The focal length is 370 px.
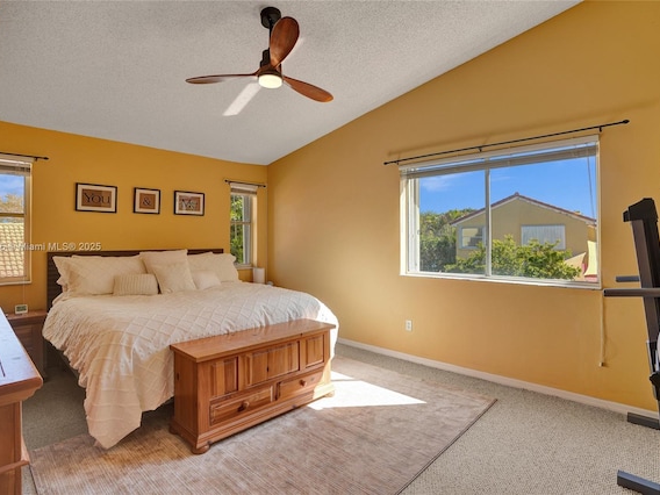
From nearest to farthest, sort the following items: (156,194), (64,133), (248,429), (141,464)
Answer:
(141,464), (248,429), (64,133), (156,194)

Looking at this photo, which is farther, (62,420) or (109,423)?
(62,420)

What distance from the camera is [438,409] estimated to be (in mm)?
2791

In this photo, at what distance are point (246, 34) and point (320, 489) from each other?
2.98 meters

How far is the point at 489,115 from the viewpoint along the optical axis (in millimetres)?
3388

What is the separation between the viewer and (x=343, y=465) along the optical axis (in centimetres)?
210

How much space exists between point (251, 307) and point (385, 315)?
177 centimetres

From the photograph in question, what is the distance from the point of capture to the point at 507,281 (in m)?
3.33

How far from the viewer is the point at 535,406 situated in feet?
9.42

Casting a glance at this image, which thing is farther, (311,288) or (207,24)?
(311,288)

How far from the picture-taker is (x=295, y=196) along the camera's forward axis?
16.9 ft

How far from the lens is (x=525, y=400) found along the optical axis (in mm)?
2977

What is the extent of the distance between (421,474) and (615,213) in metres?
2.34

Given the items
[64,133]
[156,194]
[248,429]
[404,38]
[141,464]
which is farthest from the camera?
[156,194]

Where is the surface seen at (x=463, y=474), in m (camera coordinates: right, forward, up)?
(0.73, 2.03, -1.25)

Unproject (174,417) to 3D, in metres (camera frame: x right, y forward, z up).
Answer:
(-1.03, 2.42, -1.13)

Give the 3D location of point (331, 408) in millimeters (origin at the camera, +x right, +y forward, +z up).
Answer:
(11, 2788, -1217)

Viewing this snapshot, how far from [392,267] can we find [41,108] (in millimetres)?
3698

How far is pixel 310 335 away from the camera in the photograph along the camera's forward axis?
9.29 feet

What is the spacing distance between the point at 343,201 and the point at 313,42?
1979mm

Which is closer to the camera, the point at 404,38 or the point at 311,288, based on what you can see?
the point at 404,38

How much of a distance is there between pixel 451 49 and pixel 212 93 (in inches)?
87.1

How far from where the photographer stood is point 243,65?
10.0ft
